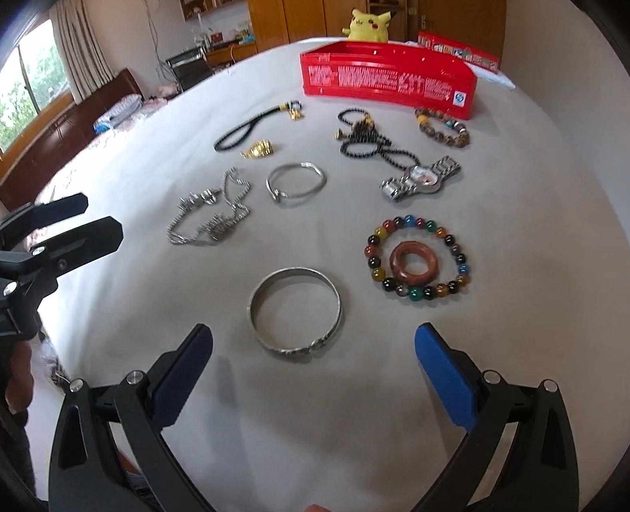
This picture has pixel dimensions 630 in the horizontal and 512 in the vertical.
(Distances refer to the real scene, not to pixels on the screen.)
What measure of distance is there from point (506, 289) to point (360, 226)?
0.106m

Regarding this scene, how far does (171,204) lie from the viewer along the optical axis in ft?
0.632

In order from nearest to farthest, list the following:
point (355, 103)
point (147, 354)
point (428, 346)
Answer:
point (428, 346)
point (147, 354)
point (355, 103)

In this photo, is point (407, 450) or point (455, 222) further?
point (455, 222)

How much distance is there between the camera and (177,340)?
0.123 meters

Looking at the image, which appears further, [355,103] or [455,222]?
[355,103]

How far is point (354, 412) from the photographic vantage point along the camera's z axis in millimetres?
96

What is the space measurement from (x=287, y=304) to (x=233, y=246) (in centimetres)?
5.8

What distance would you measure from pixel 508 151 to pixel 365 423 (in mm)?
312

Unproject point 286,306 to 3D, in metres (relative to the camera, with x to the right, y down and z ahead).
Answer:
(-0.015, 0.028, 0.130)

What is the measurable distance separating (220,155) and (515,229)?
0.282 m

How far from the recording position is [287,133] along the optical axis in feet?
0.783

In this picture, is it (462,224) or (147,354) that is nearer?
(147,354)

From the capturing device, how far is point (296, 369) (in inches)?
4.35

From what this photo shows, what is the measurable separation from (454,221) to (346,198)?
0.080 m

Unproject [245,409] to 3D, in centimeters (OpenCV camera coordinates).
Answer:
(-3.4, 7.5, 10.0)

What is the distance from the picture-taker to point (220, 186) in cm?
19.7

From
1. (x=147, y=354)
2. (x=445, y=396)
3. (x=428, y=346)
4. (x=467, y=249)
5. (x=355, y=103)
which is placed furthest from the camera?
(x=355, y=103)

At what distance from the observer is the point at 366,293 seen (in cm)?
13.0

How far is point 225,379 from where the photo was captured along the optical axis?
4.30 inches

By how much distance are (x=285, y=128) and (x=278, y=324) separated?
0.218 meters

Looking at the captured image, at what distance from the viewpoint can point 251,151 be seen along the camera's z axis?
0.219 m

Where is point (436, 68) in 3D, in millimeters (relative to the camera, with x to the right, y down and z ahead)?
(149, -230, 205)
